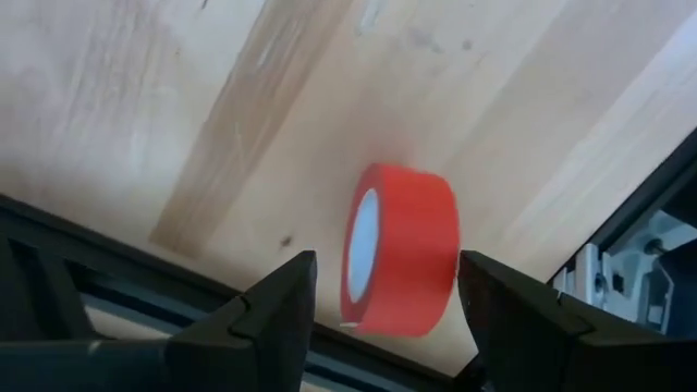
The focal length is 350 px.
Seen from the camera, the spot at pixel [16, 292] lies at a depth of 4.6 in.
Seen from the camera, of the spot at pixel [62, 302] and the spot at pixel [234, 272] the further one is the spot at pixel [234, 272].
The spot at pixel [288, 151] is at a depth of 5.5 in.
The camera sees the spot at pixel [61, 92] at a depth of 4.9 in.
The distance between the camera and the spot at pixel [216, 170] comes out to 5.6 in.
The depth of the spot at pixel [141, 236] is 5.9 in.
